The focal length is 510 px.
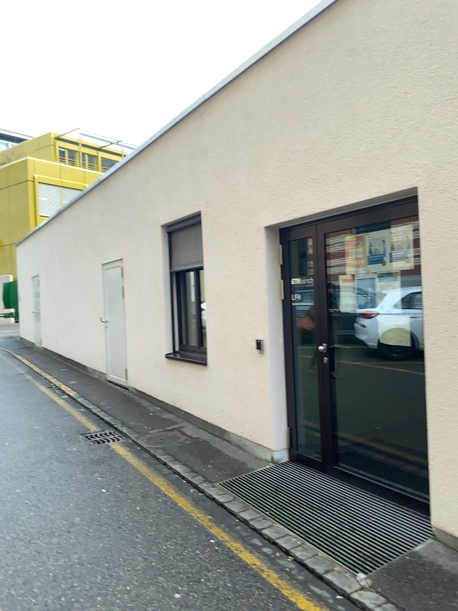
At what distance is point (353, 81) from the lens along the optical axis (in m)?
3.57

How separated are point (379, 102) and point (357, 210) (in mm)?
763

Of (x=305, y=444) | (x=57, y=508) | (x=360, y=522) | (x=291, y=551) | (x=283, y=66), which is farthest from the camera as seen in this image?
(x=305, y=444)

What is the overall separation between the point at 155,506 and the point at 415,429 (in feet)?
6.49

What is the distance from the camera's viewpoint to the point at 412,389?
11.1 feet

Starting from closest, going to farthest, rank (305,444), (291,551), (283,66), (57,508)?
1. (291,551)
2. (57,508)
3. (283,66)
4. (305,444)

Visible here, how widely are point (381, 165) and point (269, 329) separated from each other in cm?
188

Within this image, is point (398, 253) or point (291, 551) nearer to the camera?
point (291, 551)

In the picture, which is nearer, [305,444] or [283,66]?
[283,66]

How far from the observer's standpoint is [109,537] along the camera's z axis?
3342 mm

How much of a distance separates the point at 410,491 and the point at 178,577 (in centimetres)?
168

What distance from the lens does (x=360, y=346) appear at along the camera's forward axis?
3887 mm

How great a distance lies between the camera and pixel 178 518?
364cm

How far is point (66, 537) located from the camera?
3.34 meters

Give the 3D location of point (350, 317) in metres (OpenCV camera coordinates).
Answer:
(0.96, 0.15, 3.97)

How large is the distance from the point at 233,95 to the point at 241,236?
1356 mm

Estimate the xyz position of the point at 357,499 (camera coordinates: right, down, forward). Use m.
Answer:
(0.94, 1.45, 3.69)

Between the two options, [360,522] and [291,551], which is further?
[360,522]

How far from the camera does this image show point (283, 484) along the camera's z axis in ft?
13.4

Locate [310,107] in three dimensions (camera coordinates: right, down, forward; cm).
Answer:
(64, -149, 396)

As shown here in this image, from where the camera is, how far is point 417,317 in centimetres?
322

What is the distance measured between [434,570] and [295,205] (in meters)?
2.70

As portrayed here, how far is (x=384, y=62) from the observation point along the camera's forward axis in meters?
3.33
